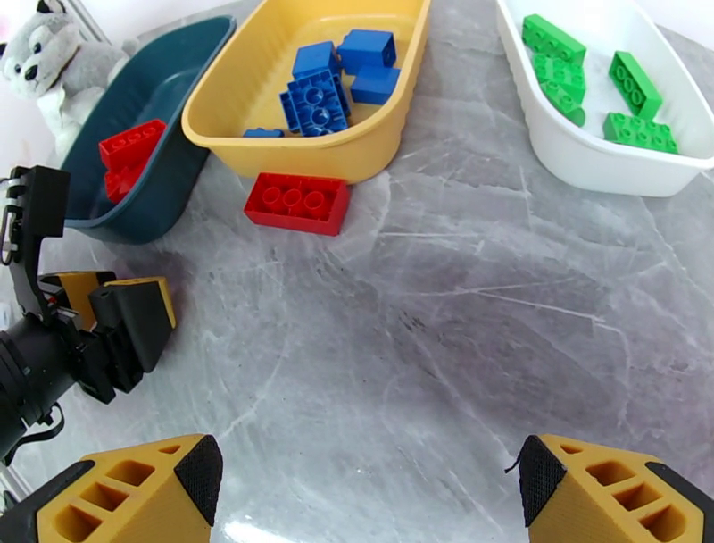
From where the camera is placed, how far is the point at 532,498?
0.081 meters

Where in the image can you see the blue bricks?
(317, 96)

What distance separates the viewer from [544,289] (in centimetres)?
20.9

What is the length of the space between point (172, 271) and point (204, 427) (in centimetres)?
12.1

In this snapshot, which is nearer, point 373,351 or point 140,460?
point 140,460

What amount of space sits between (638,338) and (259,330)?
244 millimetres

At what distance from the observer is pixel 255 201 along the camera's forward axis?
0.245 m

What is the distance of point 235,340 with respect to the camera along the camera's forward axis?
0.766 ft

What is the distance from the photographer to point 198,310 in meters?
0.247

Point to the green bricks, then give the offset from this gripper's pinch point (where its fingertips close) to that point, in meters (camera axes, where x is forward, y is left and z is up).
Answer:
[640, 132], offset (0.116, -0.202, 0.154)

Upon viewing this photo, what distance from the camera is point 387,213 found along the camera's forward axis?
0.804 ft

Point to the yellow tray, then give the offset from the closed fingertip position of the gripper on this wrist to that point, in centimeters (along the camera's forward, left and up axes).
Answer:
(357, 156), offset (12.6, 0.8, 11.8)

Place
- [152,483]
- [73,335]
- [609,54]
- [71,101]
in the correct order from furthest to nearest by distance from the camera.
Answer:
[71,101] > [609,54] > [73,335] > [152,483]

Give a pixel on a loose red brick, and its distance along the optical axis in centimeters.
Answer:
[296, 203], 23.5 centimeters

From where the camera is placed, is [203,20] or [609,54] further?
[203,20]

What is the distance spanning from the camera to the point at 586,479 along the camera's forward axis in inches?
2.45

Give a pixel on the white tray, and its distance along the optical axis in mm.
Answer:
[580,161], 192 mm

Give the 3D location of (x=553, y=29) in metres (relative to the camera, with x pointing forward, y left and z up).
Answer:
(0.245, -0.166, 0.216)

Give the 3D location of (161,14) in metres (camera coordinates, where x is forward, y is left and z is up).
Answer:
(0.438, 0.349, 0.438)

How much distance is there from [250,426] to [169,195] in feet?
0.581

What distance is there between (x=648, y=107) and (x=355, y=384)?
12.20 inches

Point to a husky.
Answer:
(40, 54)

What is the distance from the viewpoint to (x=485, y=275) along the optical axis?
0.718 ft
